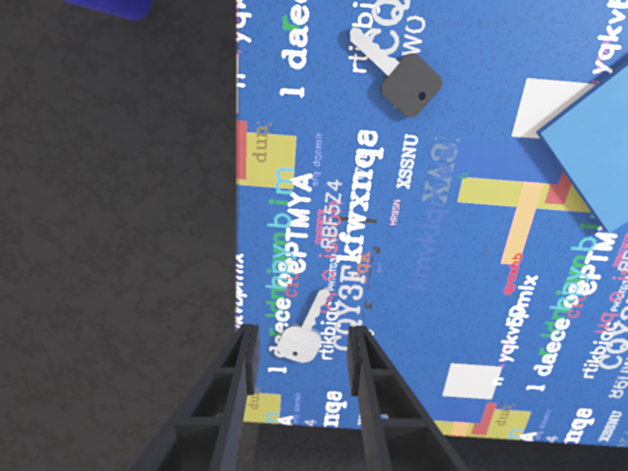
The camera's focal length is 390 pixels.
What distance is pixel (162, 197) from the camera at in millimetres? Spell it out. One thousand sixty-five millimetres.
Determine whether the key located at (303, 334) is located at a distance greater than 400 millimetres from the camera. No.
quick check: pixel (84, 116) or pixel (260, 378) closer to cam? Pixel (260, 378).
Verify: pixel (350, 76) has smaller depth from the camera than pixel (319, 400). Yes.
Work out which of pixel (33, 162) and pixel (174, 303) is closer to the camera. Pixel (33, 162).
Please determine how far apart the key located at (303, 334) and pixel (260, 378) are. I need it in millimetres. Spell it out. Fifty-one millimetres.
